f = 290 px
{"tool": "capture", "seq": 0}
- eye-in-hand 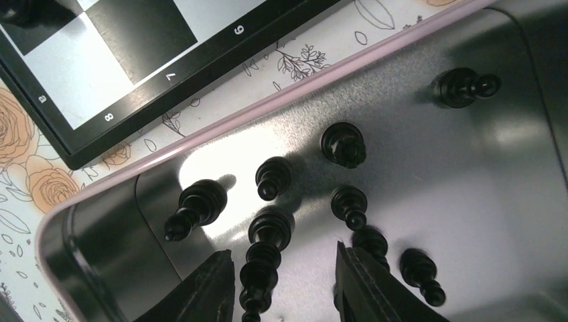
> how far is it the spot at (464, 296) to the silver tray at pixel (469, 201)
0.049 metres
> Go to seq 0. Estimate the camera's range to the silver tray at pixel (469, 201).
0.129 metres
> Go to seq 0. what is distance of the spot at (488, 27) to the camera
0.112 metres
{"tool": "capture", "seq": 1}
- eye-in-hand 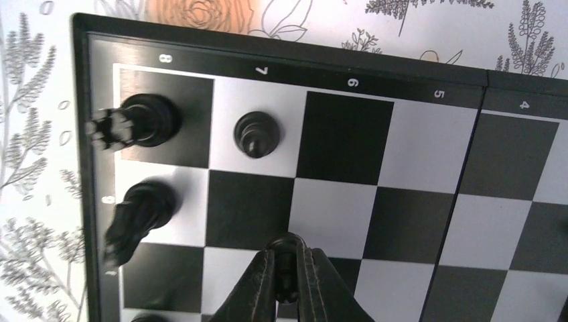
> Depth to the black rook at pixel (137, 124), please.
0.078 metres
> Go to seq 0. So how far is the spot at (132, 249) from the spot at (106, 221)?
0.018 metres
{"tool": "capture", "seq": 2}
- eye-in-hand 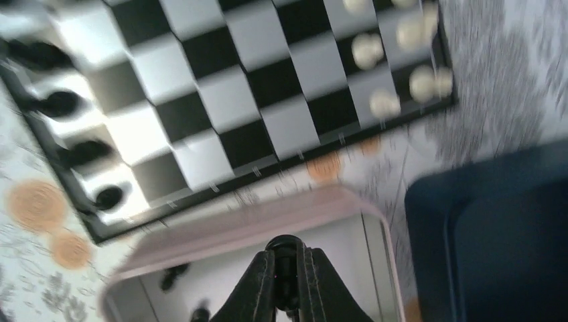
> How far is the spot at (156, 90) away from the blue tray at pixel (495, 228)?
0.298 metres
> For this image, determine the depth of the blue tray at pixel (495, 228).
0.253 metres
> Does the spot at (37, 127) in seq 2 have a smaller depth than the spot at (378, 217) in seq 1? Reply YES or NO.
NO
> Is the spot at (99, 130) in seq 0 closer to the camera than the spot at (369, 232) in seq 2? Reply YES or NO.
YES
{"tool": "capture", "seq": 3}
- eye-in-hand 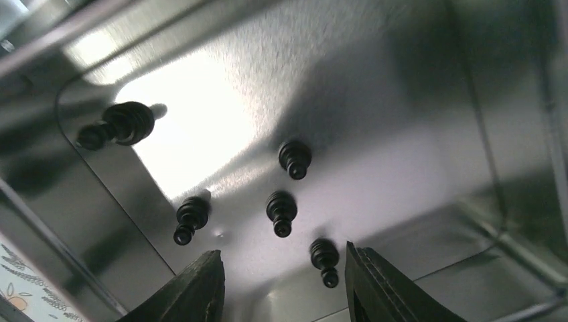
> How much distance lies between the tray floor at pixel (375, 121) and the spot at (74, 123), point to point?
0.142 metres
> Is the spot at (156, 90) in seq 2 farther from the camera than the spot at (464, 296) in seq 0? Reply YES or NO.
YES
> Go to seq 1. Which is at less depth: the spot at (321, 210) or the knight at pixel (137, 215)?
the knight at pixel (137, 215)
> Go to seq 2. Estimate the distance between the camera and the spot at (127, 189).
0.195 metres
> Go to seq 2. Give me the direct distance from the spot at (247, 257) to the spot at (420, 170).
0.158 metres
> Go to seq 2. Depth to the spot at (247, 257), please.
0.230 metres
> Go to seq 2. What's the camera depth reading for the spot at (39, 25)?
0.170 metres
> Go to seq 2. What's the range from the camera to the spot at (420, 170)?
0.236 metres
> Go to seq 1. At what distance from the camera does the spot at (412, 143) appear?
0.106 metres
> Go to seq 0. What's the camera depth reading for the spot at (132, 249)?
0.124 metres
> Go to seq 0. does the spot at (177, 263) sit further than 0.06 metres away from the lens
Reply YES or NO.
YES
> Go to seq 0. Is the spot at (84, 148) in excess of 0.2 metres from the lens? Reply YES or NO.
NO
